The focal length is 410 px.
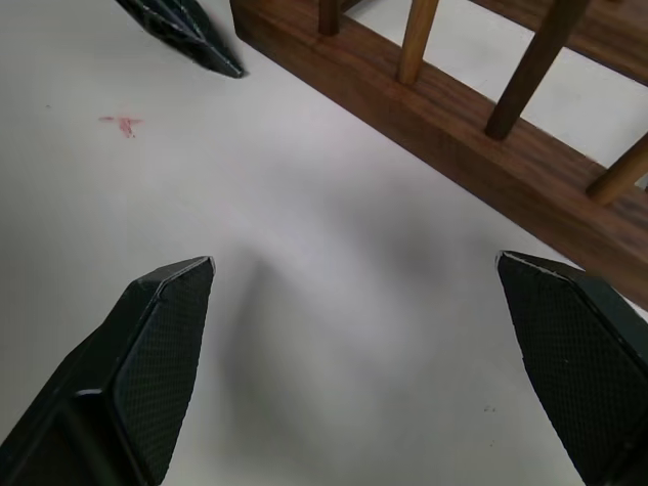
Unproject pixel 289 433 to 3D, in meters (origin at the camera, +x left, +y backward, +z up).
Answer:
(0.009, -0.109, -0.052)

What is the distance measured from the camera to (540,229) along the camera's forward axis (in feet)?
0.439

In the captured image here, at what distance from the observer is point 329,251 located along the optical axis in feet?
0.442

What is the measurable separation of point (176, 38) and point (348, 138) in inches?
3.59

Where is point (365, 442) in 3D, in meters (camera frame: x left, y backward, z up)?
(-0.011, -0.109, -0.054)

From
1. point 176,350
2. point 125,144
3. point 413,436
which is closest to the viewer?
point 176,350

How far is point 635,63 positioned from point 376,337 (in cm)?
15.7

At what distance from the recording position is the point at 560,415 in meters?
0.075

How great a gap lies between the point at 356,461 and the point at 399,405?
0.019 metres

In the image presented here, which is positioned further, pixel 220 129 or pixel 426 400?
pixel 220 129

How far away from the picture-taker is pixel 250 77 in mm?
171

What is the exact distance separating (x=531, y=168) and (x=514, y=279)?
0.053 meters

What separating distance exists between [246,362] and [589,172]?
121mm

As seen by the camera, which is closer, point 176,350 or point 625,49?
point 176,350

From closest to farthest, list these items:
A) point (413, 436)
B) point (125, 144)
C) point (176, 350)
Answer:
point (176, 350)
point (413, 436)
point (125, 144)

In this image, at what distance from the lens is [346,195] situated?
0.475 feet

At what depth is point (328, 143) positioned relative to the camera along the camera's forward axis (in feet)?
0.511

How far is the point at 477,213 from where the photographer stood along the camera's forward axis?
141mm

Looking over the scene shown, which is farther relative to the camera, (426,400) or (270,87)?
(270,87)

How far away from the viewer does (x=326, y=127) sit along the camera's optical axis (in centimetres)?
15.9

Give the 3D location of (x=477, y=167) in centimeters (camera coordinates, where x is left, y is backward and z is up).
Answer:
(-5.2, -13.7, 2.6)

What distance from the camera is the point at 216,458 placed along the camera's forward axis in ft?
0.345

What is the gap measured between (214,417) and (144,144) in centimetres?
10.4
